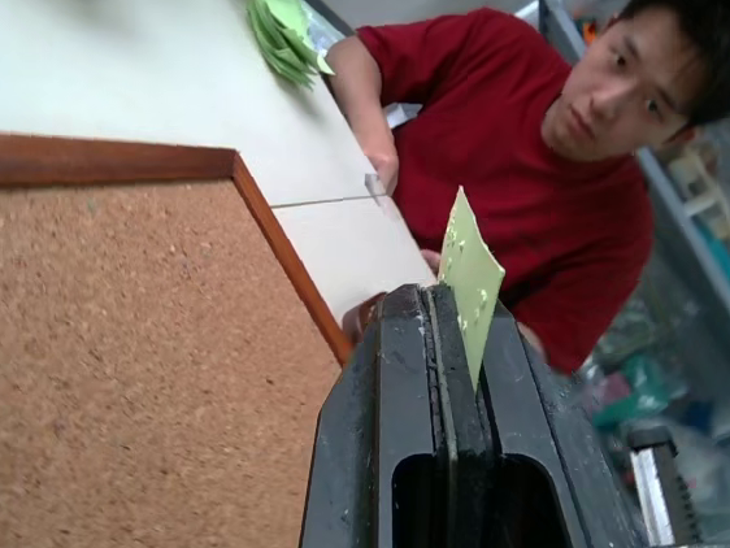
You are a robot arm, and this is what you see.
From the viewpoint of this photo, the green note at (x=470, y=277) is 84 mm away.
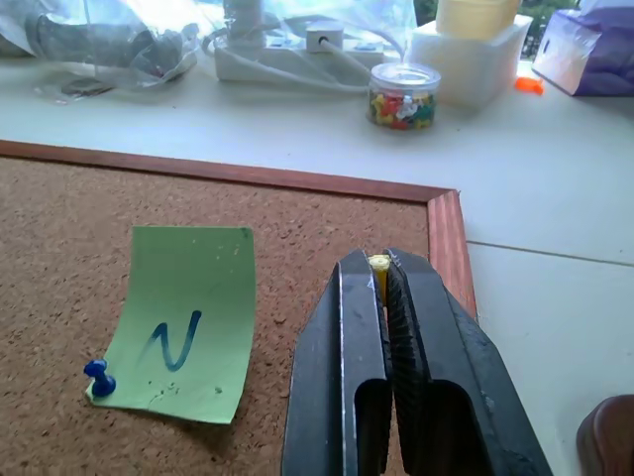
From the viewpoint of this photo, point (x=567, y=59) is 419 mm away.
